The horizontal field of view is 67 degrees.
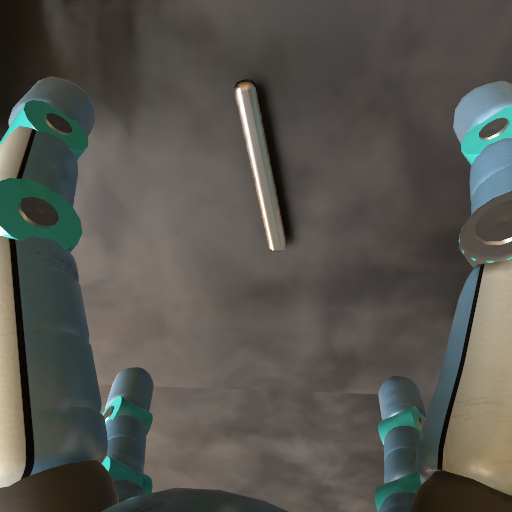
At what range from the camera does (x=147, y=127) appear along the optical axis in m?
0.148

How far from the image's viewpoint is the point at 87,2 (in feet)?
0.415

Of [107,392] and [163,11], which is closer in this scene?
[163,11]

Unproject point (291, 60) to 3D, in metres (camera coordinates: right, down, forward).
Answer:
(0.012, -0.067, 0.134)

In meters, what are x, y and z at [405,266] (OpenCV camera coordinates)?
(0.068, 0.005, 0.178)

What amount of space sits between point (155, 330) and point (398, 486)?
13.8 cm

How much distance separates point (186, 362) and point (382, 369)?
0.109m

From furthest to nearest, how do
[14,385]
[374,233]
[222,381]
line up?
[222,381] > [374,233] > [14,385]

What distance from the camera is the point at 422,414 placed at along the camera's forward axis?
5.35 inches

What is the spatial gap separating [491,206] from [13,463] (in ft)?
0.244

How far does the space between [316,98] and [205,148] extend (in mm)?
45

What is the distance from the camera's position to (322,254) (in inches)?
6.94

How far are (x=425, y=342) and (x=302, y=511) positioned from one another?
0.646 ft

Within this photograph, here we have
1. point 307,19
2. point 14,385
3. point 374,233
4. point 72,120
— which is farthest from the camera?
point 374,233

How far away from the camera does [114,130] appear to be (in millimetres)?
149

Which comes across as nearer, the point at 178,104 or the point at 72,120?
the point at 72,120

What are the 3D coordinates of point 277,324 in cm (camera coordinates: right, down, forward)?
(1.1, 3.5, 20.1)

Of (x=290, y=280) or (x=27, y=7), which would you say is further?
(x=290, y=280)

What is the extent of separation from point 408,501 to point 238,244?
0.112m

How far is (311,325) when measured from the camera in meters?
0.200

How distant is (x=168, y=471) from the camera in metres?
0.284

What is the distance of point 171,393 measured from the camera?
235mm

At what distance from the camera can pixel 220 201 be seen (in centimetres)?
16.4
